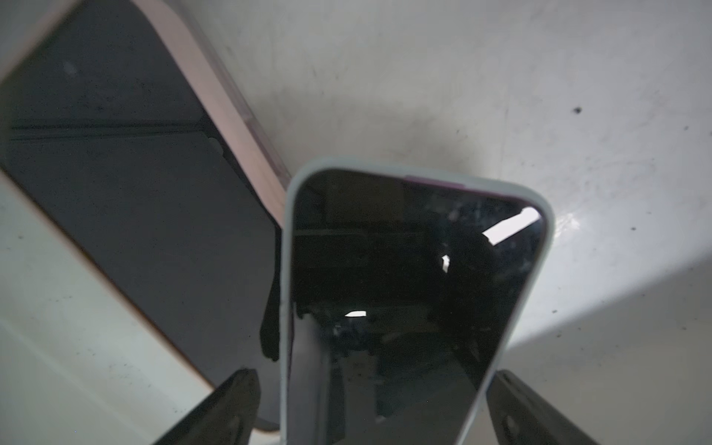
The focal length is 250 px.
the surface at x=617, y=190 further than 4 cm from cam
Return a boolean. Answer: true
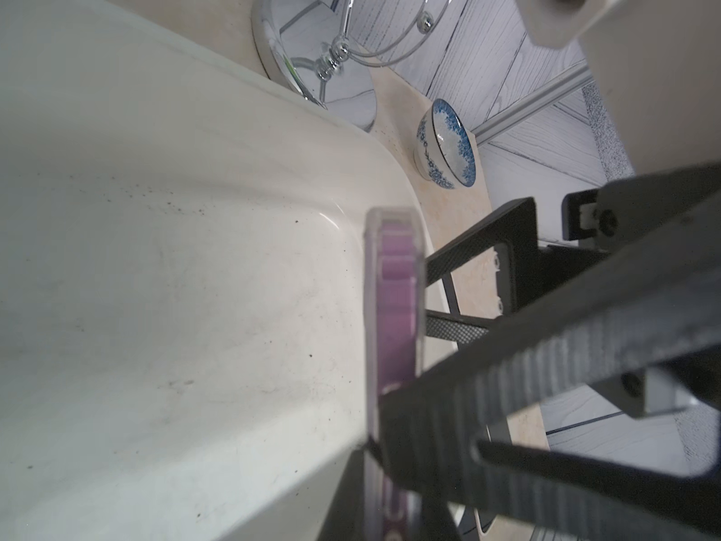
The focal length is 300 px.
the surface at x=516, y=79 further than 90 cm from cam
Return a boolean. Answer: false
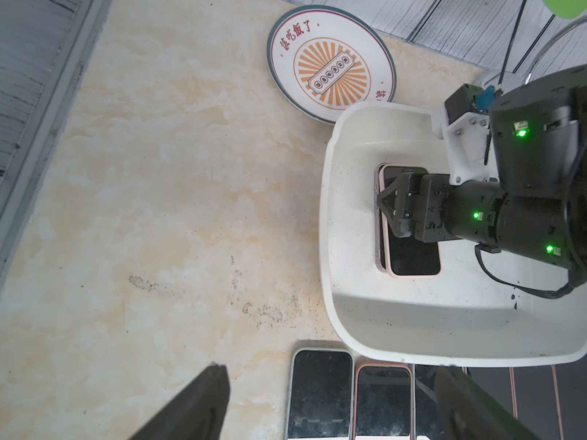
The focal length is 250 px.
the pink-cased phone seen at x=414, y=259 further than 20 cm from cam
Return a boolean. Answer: true
